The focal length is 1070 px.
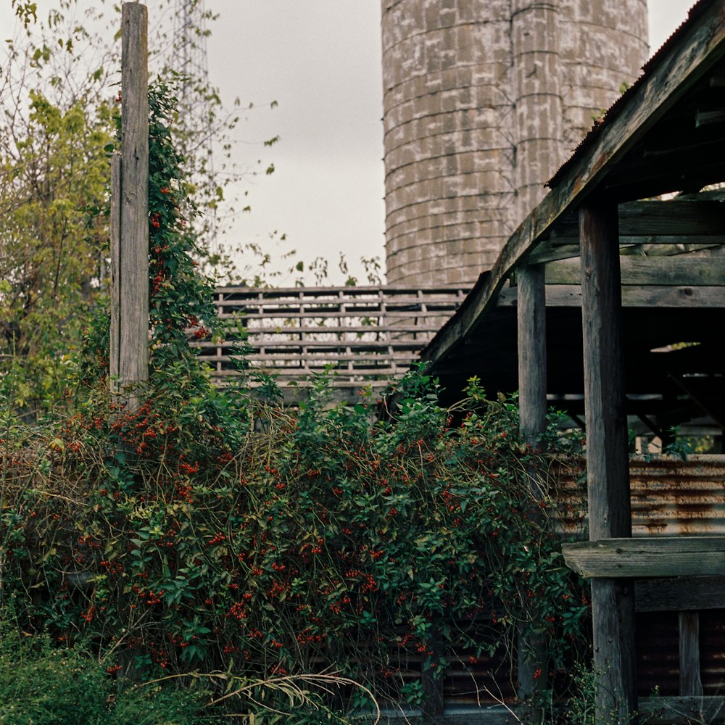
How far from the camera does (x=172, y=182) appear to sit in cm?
867

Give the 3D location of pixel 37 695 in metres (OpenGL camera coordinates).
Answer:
(-1.76, -1.81, -5.82)

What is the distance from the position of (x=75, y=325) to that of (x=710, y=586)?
9032mm

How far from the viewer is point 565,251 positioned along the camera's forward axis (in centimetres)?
755

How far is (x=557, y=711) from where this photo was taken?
7.54m

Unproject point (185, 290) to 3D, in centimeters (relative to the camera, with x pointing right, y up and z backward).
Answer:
(-137, 56, -832)

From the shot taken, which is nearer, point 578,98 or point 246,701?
point 246,701

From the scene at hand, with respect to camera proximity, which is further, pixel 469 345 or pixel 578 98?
pixel 578 98

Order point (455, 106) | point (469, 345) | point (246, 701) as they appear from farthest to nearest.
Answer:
point (455, 106) → point (469, 345) → point (246, 701)

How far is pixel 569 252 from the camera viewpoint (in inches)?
296

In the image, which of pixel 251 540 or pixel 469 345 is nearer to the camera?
pixel 251 540

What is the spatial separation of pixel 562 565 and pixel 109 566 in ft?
10.2

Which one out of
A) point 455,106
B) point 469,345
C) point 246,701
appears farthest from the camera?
point 455,106

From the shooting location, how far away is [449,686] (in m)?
7.71

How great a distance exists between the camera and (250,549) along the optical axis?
24.0ft

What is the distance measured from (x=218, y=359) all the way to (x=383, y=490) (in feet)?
23.8

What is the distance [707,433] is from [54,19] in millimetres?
13332

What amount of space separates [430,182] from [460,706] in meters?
12.7

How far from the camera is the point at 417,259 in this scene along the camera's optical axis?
765 inches

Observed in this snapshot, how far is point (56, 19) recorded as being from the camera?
15109 mm

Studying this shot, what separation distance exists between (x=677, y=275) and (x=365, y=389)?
2.50 metres

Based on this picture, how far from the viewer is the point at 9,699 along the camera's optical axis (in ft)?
18.7

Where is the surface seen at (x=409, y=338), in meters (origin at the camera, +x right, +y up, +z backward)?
(0.74, 0.37, -16.98)
